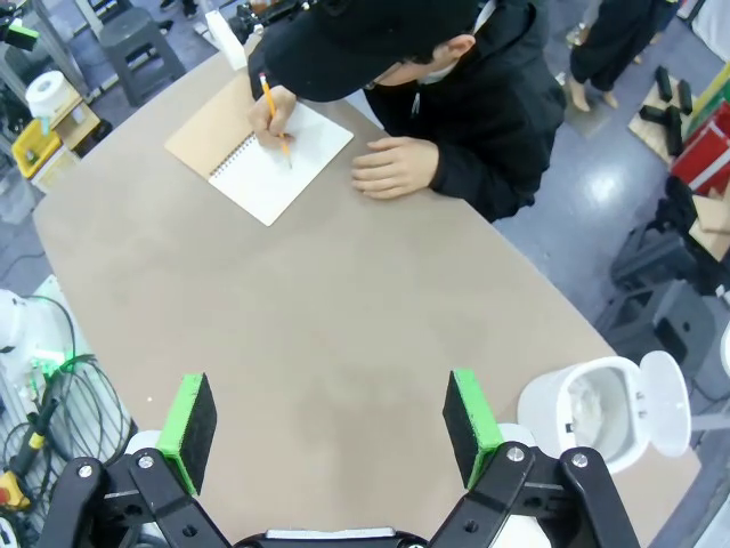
[request] Depth reading at the spot at pixel <29, 226> (feet)?
[reply] 5.1 feet
[request] Hey, which is nearer the camera, the spot at pixel <347, 80> or the spot at pixel <581, 346>?
[reply] the spot at pixel <347, 80>
[request] Which is further into the scene, the spot at pixel <574, 40> or the spot at pixel <65, 140>?
[reply] the spot at pixel <574, 40>
[request] What distance separates the spot at pixel <53, 40> from the camera (feet)?
[reply] 4.3 feet
[request] Straight-line distance, the spot at pixel <574, 40> to the spot at pixel <581, 346> (feet)?
[reply] 7.3 feet
[request] What is the depth value of the spot at pixel <382, 115> (feet)?
[reply] 2.5 feet
